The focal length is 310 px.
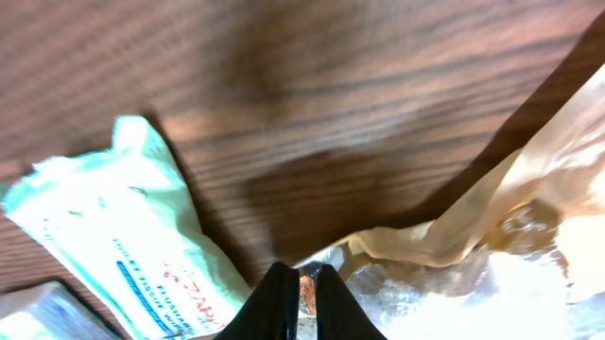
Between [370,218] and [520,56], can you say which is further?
[370,218]

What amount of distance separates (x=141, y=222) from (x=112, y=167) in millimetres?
24

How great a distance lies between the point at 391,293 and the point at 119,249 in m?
0.115

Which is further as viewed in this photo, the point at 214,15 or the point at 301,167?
the point at 301,167

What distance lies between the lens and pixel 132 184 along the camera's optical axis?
11.4cm

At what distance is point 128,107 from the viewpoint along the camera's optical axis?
0.123 m

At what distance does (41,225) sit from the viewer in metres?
0.126

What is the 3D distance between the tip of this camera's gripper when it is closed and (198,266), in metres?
0.055

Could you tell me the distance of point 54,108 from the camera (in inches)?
4.94

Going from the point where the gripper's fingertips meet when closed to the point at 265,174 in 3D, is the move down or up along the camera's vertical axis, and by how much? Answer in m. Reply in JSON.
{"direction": "up", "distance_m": 0.032}

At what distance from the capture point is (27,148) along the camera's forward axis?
13.6cm

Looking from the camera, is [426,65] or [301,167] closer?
[426,65]

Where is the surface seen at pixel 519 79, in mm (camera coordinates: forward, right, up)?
(109, 77, 33)

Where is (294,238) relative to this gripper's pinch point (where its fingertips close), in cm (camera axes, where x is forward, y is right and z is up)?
(5.6, -0.4, 0.0)

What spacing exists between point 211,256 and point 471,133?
0.388ft

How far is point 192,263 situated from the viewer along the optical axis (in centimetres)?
12.7

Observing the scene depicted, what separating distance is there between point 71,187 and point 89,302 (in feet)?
0.361

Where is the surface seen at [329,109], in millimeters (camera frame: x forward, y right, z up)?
(118, 10, 24)

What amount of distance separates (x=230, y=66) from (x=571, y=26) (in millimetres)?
116

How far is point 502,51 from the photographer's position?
4.12 inches

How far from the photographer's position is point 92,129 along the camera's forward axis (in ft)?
0.424

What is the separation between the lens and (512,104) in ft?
0.371

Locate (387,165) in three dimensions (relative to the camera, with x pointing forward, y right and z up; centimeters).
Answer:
(12.9, 3.5, 0.2)

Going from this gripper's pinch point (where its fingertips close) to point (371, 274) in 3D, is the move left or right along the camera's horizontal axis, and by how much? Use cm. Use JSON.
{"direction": "right", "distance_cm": 2.9}

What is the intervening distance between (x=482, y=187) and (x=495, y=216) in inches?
0.50
